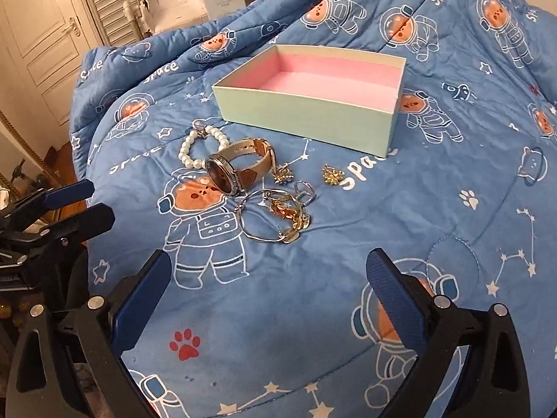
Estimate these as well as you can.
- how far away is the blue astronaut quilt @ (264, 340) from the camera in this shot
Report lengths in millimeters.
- 124 millimetres
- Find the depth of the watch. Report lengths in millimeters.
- 199 millimetres
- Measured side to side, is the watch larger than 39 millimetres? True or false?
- True
